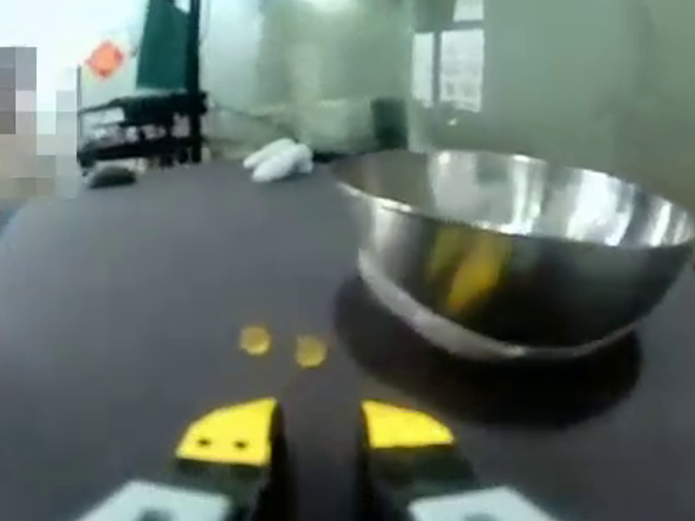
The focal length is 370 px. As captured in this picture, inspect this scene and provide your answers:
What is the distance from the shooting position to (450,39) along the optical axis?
572mm

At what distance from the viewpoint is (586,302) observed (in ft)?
0.336

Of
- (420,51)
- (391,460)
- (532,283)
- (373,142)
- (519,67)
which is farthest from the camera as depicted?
(373,142)

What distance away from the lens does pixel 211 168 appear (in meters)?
0.685

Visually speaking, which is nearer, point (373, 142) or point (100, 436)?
point (100, 436)

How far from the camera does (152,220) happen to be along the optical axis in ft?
1.212

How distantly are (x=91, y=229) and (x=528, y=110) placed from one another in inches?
25.38

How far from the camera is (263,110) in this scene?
3.839ft

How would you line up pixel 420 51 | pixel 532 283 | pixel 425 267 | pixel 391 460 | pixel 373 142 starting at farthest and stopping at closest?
pixel 373 142
pixel 420 51
pixel 425 267
pixel 532 283
pixel 391 460

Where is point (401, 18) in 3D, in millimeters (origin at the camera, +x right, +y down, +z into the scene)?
(122, -498, 635)

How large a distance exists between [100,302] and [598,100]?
0.633 meters

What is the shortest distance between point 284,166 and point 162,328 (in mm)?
408

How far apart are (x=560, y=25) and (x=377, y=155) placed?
1.522 ft

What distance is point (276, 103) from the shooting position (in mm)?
1102

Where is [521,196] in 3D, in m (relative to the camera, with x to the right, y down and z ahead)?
(0.127, -0.045, 0.243)

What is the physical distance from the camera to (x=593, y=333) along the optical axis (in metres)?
0.112

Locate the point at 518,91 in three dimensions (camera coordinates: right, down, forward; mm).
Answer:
(288, -271, 512)

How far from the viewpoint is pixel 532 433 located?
0.133 m

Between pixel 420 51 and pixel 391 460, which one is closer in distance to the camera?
pixel 391 460

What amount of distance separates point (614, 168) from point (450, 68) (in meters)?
0.347

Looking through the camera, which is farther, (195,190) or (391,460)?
(195,190)

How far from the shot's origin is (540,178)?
9.44 inches

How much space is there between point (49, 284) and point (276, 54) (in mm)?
1061
